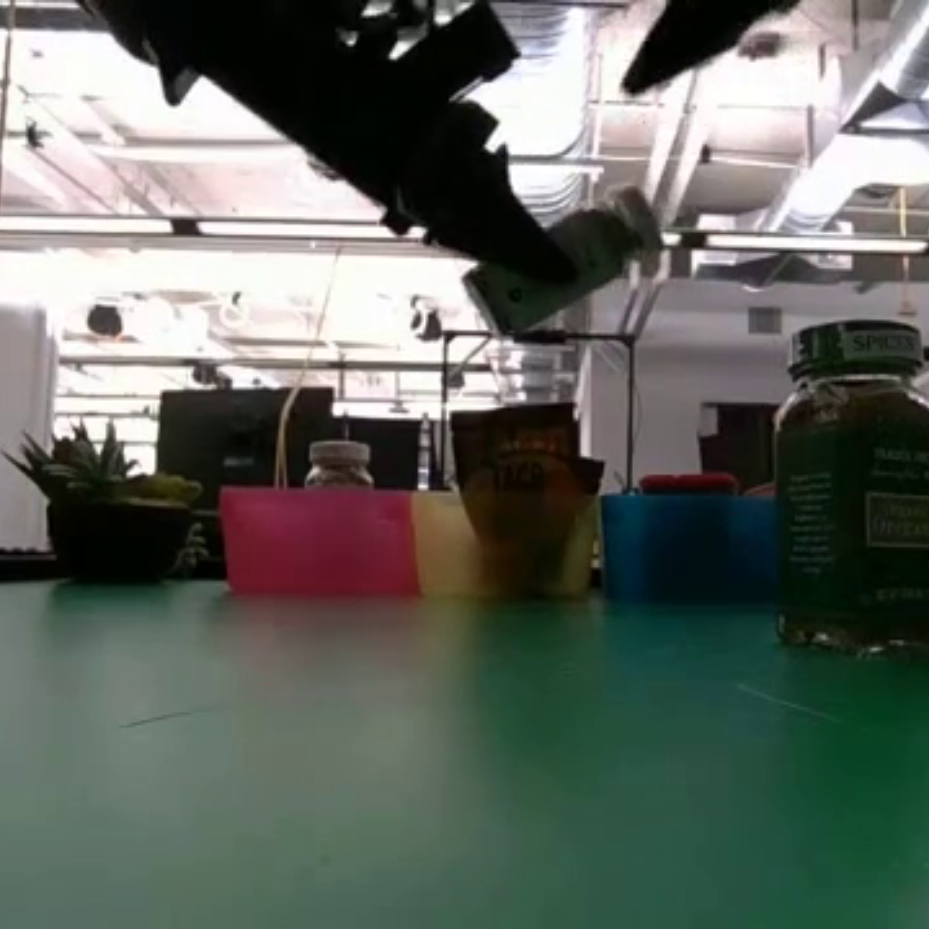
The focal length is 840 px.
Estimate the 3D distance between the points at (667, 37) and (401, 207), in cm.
15.8
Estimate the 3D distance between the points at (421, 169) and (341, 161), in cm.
8.5
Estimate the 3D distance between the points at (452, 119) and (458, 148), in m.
0.011
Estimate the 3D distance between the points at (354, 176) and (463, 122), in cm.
9.5
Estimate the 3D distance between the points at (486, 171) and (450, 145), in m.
0.043
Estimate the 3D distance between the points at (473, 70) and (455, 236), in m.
0.081
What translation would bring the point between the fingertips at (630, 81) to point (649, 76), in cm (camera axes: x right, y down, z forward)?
0.6, 1.4, -3.6
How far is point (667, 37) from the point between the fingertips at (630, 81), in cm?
4.7
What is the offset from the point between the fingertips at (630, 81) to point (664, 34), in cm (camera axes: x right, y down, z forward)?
1.2, -0.1, -4.6
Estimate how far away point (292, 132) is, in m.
0.413
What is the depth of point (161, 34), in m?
0.385
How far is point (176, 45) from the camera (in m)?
0.382
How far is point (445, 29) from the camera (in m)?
0.404
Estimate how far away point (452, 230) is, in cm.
39.8
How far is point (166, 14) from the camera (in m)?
0.404
